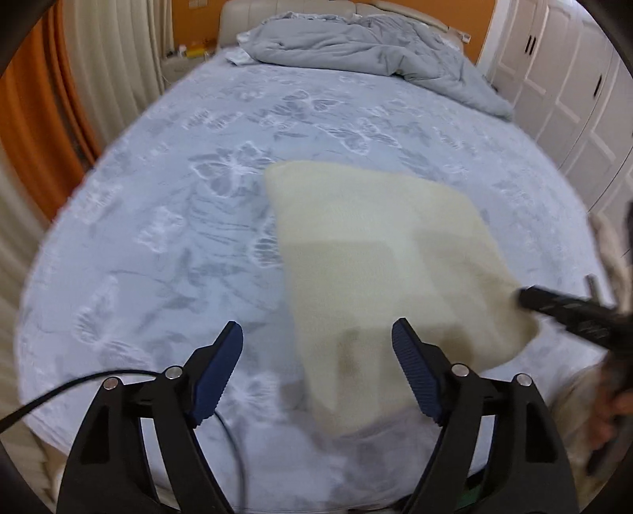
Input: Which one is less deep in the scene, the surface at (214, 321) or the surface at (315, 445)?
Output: The nearer one is the surface at (315, 445).
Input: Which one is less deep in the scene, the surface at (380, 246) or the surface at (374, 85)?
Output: The nearer one is the surface at (380, 246).
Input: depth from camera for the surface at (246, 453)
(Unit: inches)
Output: It's about 6.0 in away.
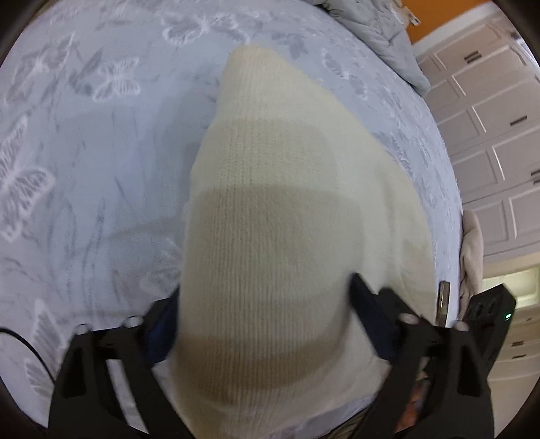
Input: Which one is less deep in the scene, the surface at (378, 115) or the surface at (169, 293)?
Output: The nearer one is the surface at (169, 293).
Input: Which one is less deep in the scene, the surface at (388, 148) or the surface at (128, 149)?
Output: The nearer one is the surface at (128, 149).
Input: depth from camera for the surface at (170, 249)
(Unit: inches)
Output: It's about 5.2 in away.
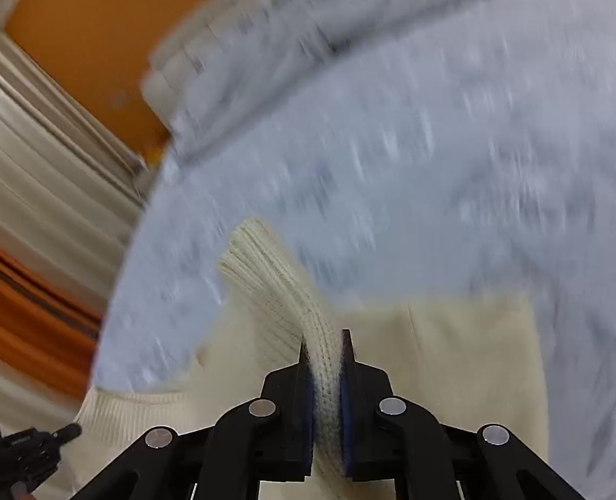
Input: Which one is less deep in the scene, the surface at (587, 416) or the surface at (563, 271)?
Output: The nearer one is the surface at (587, 416).
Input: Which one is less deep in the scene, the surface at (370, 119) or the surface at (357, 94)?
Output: The nearer one is the surface at (370, 119).
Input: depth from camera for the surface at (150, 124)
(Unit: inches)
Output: It's about 76.3 in away.
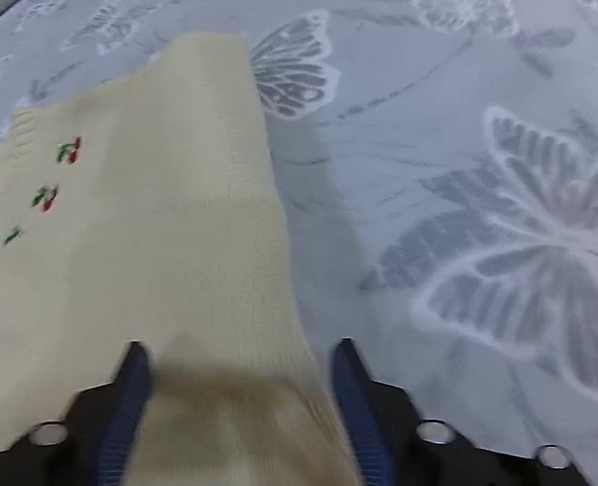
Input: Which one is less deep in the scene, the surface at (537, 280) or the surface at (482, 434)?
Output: The nearer one is the surface at (482, 434).
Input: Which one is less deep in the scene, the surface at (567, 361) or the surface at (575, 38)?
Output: The nearer one is the surface at (567, 361).
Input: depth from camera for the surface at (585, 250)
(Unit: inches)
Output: It's about 6.2 in away.
